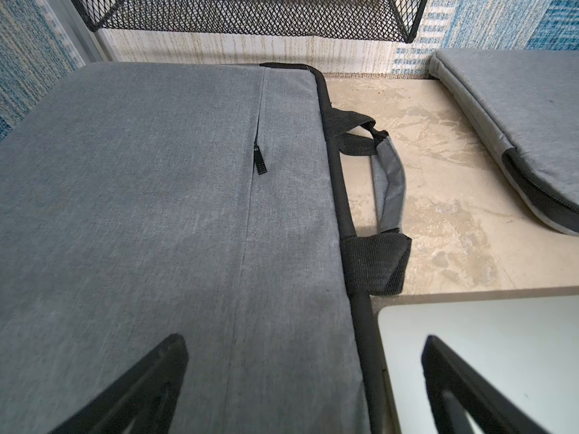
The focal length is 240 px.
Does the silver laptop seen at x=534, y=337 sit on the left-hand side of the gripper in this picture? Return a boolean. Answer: false
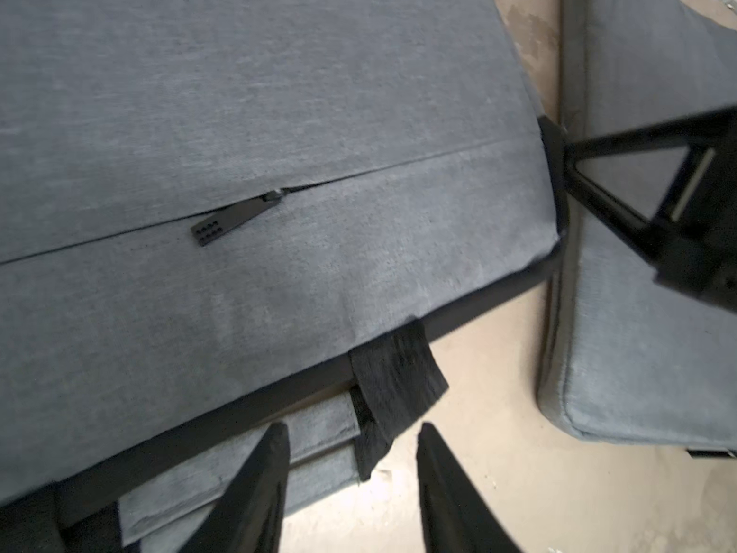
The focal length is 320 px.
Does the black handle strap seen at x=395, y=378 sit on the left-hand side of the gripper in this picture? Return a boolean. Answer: false
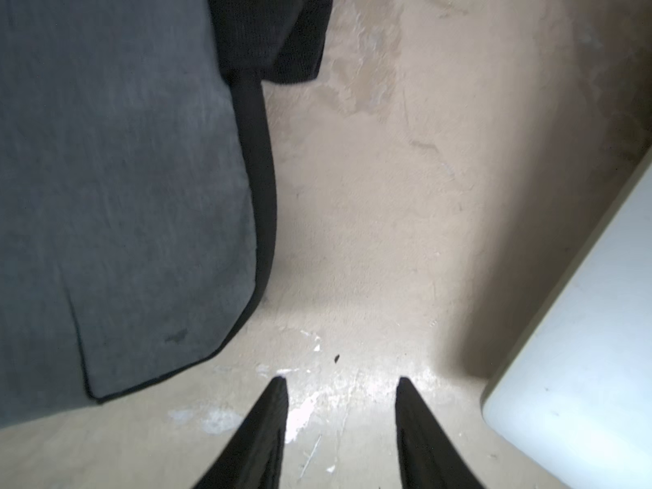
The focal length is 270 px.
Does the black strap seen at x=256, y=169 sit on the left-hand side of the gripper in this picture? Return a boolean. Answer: true
